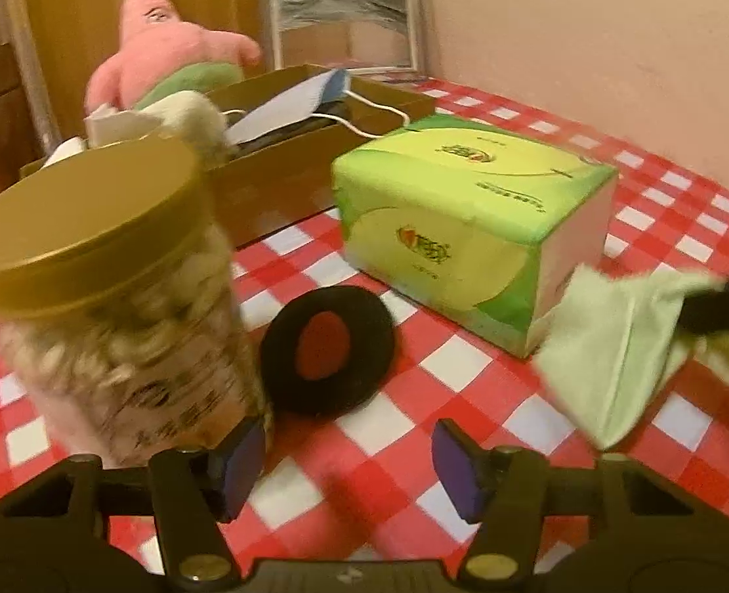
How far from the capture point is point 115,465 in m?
0.155

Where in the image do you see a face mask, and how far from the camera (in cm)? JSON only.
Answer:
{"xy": [296, 106], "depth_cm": 36.5}

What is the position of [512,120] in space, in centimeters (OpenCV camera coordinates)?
(16.8, -19.9, 51.3)

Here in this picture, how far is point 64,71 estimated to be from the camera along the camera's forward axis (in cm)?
52.2

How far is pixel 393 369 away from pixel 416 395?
0.020 m

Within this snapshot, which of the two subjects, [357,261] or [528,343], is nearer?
[528,343]

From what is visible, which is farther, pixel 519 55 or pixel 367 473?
pixel 519 55

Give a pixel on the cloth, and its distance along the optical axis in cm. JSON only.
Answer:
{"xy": [611, 352], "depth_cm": 17.3}

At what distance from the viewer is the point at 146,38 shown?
0.480 meters

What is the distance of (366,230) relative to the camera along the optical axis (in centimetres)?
27.6

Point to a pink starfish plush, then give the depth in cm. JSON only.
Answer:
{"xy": [159, 57], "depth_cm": 47.4}

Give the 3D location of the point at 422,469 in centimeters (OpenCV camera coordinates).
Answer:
(2.5, 7.4, 20.0)

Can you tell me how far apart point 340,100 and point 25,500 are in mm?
350

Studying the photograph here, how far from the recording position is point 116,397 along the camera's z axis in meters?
0.138

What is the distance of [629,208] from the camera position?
35.6cm

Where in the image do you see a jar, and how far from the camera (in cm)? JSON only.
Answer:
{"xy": [119, 300], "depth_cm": 12.8}

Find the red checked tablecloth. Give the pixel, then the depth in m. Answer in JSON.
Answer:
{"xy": [690, 208], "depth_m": 0.354}

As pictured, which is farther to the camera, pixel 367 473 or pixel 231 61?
pixel 231 61

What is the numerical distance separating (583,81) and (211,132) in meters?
0.404

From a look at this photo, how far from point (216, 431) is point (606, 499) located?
0.141m

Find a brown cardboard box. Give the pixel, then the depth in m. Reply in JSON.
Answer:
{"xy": [296, 169], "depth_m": 0.337}

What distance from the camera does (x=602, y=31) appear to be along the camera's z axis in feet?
1.392

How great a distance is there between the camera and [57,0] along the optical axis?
0.462 m
